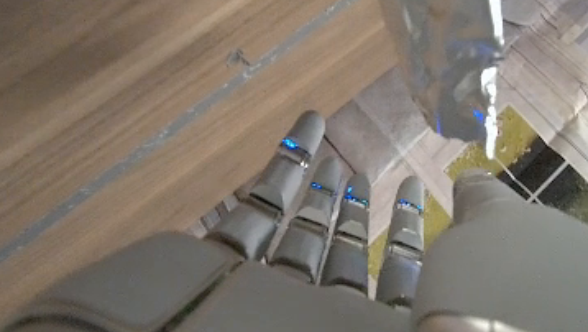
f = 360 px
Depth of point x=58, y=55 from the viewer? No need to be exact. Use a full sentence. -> Point x=58, y=55 has a depth from the camera of 20 cm.
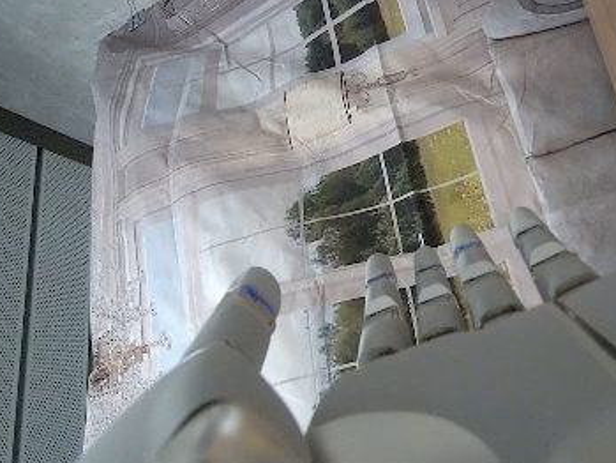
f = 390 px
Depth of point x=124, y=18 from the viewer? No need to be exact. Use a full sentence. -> Point x=124, y=18 has a depth from the camera of 113 cm.
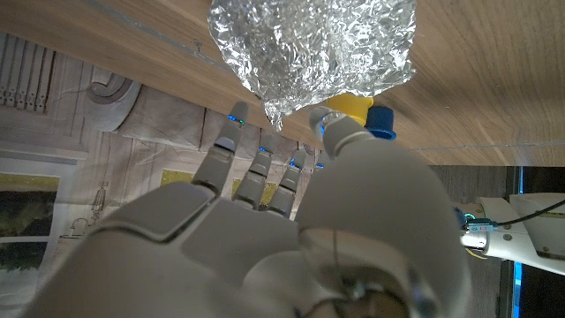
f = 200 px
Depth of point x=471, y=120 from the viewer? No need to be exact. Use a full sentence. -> Point x=471, y=120 has a depth from the camera of 36 cm.
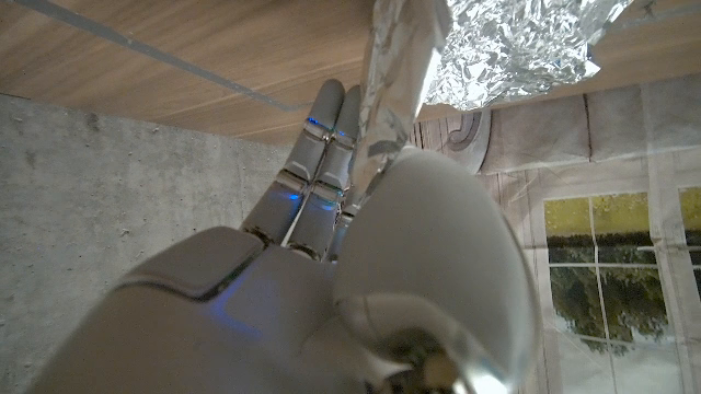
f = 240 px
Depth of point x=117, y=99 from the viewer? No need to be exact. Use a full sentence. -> Point x=117, y=99 has a depth from the camera of 30 cm.
